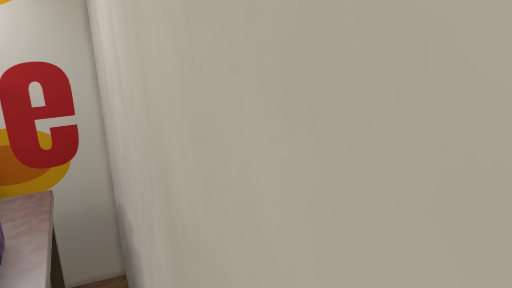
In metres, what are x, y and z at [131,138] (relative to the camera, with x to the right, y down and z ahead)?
(-0.310, -0.014, 1.139)

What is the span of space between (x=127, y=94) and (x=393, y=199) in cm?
97.3

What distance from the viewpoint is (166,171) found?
68.2 cm

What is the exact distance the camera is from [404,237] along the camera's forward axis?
0.550ft

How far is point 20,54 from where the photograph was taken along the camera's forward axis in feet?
7.618

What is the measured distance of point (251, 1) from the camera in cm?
27.2

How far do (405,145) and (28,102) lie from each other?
8.443 feet

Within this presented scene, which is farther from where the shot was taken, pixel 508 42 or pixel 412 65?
pixel 412 65

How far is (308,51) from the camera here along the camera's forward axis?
8.48 inches

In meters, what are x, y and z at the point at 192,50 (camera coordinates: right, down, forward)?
(-0.059, -0.087, 0.424)

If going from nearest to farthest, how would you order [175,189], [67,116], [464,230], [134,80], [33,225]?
[464,230]
[175,189]
[134,80]
[33,225]
[67,116]

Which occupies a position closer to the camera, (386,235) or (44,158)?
(386,235)

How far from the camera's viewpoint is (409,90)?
0.503ft

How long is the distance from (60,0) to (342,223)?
246.9 centimetres

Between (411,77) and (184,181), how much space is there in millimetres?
435

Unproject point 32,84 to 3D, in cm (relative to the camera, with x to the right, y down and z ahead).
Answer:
(-116.5, -31.0, 238.3)

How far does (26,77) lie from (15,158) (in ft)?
1.459

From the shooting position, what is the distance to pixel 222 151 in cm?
38.0

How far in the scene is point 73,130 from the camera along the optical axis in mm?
2525

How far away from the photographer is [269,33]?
254mm

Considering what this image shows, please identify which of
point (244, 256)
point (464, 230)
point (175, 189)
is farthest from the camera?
point (175, 189)

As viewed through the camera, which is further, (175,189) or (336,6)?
(175,189)

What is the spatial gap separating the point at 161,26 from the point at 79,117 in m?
2.147
